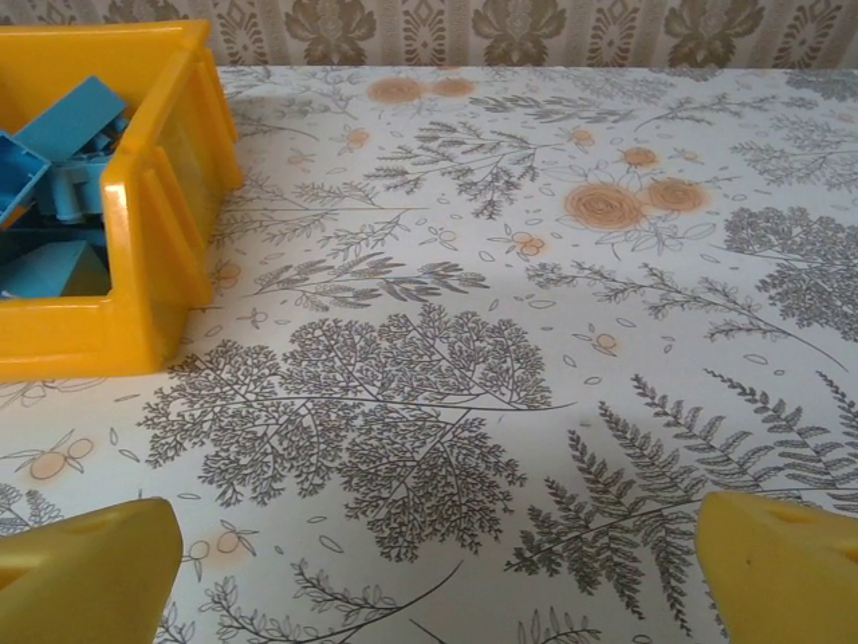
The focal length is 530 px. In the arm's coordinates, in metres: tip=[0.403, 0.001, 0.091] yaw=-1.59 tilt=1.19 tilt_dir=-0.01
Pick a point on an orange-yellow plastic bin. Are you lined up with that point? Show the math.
Orange-yellow plastic bin: at (168, 177)
Going straight down, the gripper lands at: (446, 629)
Offset right in the image ≈ -0.099 m
Offset up in the image ≈ 0.134 m
Image right, in the arm's axes = (cos(yaw), sin(yaw)) = (cos(-1.59), sin(-1.59)) = (-0.019, -1.000)
Image up, in the arm's axes = (-sin(yaw), cos(yaw)) = (1.000, -0.019)
Move = offset right × image right + offset up × image up = -0.099 × (-0.019, -1.000) + 0.134 × (1.000, -0.019) = (0.136, 0.096) m
Goal = tip + move = (0.403, 0.001) + (0.136, 0.096) = (0.539, 0.097) m
Distance to move = √(0.136² + 0.096²) = 0.166 m
Lined up (within 0.02 m)? 0.166 ≥ 0.02, so no
